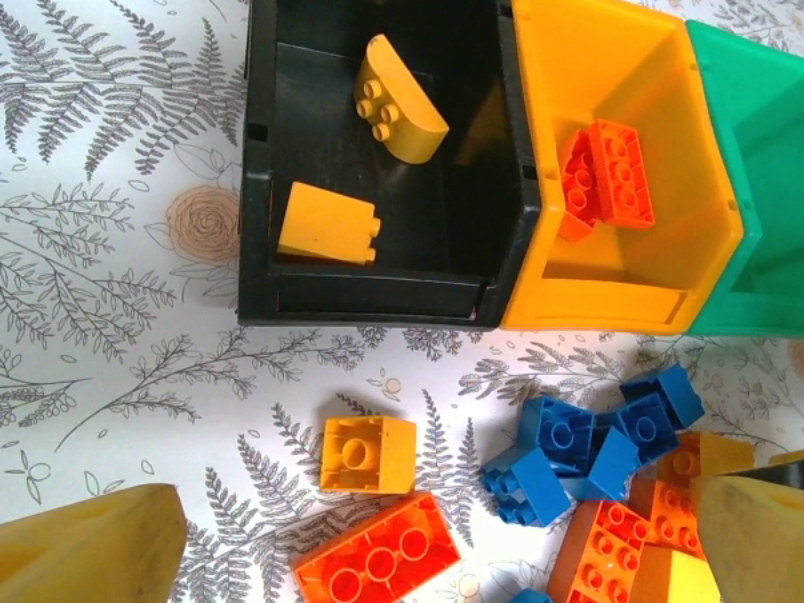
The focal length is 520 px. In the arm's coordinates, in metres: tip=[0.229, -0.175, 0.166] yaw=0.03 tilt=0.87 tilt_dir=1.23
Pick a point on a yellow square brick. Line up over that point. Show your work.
Yellow square brick: at (366, 454)
Spot straight below the gripper: (304, 502)
Offset right in the picture ~ 0.021 m
Offset up in the picture ~ 0.019 m
Picture right, in the arm's axes = (cos(yaw), sin(yaw)) = (cos(0.03), sin(0.03)) = (1.000, 0.030)
Picture up, in the arm's axes = (-sin(yaw), cos(yaw)) = (-0.030, 1.000)
Move = offset right * picture right + offset up * picture up = 0.021 * (1.000, 0.030) + 0.019 * (-0.030, 1.000) = (0.020, 0.020) m
New position = tip + move = (0.229, -0.175) + (0.020, 0.020) = (0.249, -0.155) m
Distance to move = sqrt(0.020**2 + 0.020**2) = 0.028 m
Already lined up (within 0.02 m)? 0.028 >= 0.02, so no
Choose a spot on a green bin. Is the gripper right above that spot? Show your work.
Green bin: at (787, 194)
Spot straight below the gripper: (304, 502)
Offset right in the picture ~ 0.306 m
Offset up in the picture ~ 0.194 m
Picture right, in the arm's axes = (cos(yaw), sin(yaw)) = (cos(0.03), sin(0.03)) = (1.000, 0.030)
Picture up, in the arm's axes = (-sin(yaw), cos(yaw)) = (-0.030, 1.000)
Move = offset right * picture right + offset up * picture up = 0.306 * (1.000, 0.030) + 0.194 * (-0.030, 1.000) = (0.300, 0.203) m
New position = tip + move = (0.229, -0.175) + (0.300, 0.203) = (0.529, 0.028) m
Distance to move = sqrt(0.300**2 + 0.203**2) = 0.362 m
Lined up (within 0.02 m)? 0.362 >= 0.02, so no
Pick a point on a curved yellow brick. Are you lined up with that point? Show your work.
Curved yellow brick: at (396, 100)
Spot straight below the gripper: (304, 502)
Offset right in the picture ~ 0.028 m
Offset up in the picture ~ 0.194 m
Picture right, in the arm's axes = (cos(yaw), sin(yaw)) = (cos(0.03), sin(0.03)) = (1.000, 0.030)
Picture up, in the arm's axes = (-sin(yaw), cos(yaw)) = (-0.030, 1.000)
Move = offset right * picture right + offset up * picture up = 0.028 * (1.000, 0.030) + 0.194 * (-0.030, 1.000) = (0.022, 0.195) m
New position = tip + move = (0.229, -0.175) + (0.022, 0.195) = (0.251, 0.020) m
Distance to move = sqrt(0.022**2 + 0.195**2) = 0.196 m
Lined up (within 0.02 m)? 0.196 >= 0.02, so no
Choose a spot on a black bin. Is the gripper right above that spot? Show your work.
Black bin: at (267, 154)
Spot straight below the gripper: (304, 502)
Offset right in the picture ~ -0.034 m
Offset up in the picture ~ 0.116 m
Picture right, in the arm's axes = (cos(yaw), sin(yaw)) = (cos(0.03), sin(0.03)) = (1.000, 0.030)
Picture up, in the arm's axes = (-sin(yaw), cos(yaw)) = (-0.030, 1.000)
Move = offset right * picture right + offset up * picture up = -0.034 * (1.000, 0.030) + 0.116 * (-0.030, 1.000) = (-0.037, 0.115) m
New position = tip + move = (0.229, -0.175) + (-0.037, 0.115) = (0.192, -0.060) m
Distance to move = sqrt((-0.037)**2 + 0.115**2) = 0.121 m
Lined up (within 0.02 m)? 0.121 >= 0.02, so no
